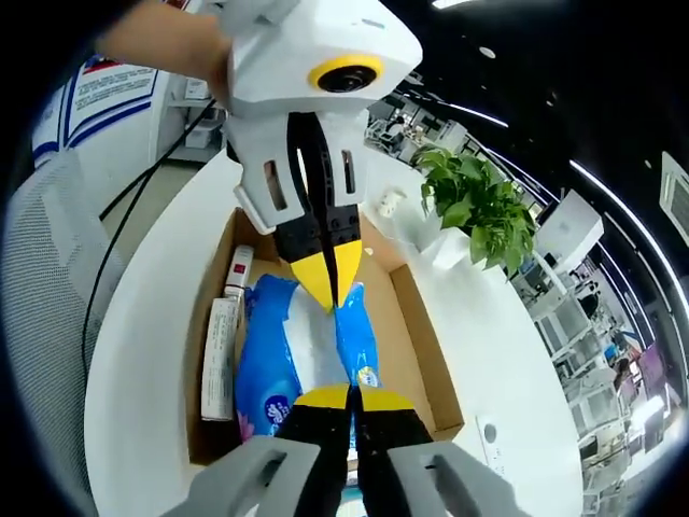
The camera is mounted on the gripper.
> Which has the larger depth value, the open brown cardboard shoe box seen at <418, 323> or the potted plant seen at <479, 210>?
the potted plant
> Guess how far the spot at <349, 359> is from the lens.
13.2cm
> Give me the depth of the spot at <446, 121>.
490.3cm
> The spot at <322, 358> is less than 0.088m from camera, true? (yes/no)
no
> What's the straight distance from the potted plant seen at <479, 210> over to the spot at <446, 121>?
659.9cm
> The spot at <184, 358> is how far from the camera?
19.0cm
